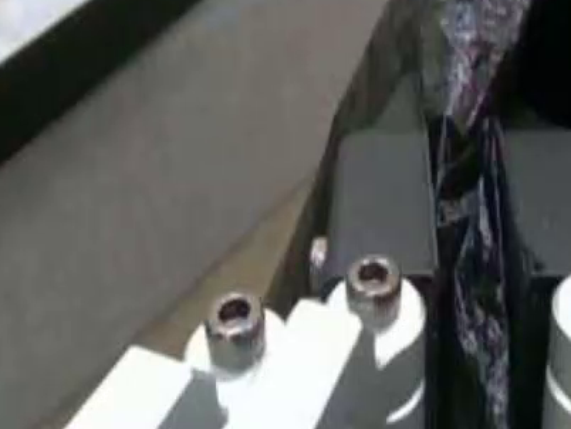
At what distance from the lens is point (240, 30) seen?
50.3 cm

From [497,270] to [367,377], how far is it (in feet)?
0.106

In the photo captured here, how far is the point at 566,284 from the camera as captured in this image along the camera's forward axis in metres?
0.089

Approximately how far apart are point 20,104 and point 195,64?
0.419 ft

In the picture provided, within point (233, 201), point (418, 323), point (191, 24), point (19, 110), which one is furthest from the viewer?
point (233, 201)

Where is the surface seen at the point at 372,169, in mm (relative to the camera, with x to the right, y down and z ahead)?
(14, -5, 110)

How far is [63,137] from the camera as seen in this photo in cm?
43.5

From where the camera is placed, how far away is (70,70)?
408 millimetres

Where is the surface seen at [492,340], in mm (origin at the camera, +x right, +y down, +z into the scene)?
(31, 14, 104)

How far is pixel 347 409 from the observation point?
0.268 ft

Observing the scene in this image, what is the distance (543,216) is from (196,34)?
0.400 meters

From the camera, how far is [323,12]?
559mm

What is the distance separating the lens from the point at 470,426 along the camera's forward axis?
10.4 cm

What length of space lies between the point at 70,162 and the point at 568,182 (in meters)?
0.387

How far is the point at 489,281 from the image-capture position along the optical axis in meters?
0.106

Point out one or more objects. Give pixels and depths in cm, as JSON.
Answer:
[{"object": "liner", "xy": [472, 218], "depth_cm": 11.0}]

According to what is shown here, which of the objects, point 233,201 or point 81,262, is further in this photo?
point 233,201

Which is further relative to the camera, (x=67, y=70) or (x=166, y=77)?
(x=166, y=77)
